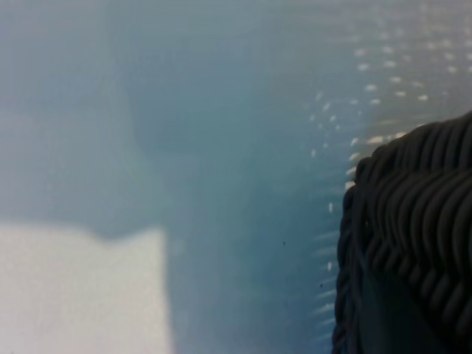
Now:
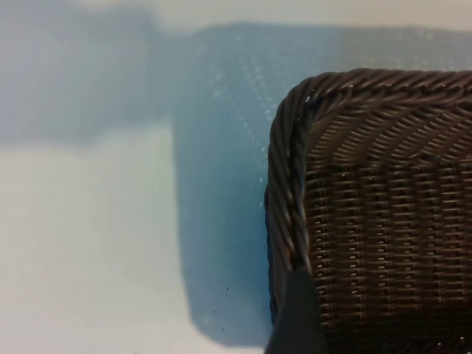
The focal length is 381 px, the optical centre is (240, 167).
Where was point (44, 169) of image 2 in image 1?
out of view
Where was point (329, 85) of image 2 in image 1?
moved
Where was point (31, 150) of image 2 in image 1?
out of view
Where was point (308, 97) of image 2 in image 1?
moved
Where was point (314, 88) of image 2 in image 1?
moved
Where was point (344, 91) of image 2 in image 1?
moved
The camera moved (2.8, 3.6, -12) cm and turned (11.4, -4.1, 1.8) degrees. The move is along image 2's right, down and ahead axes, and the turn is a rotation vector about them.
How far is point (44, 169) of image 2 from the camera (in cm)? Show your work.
In image 1: out of view, so can't triangulate
Depth ≈ 15.5 cm
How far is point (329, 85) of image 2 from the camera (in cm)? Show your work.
In image 1: it moved, so can't triangulate
Depth ≈ 12.8 cm
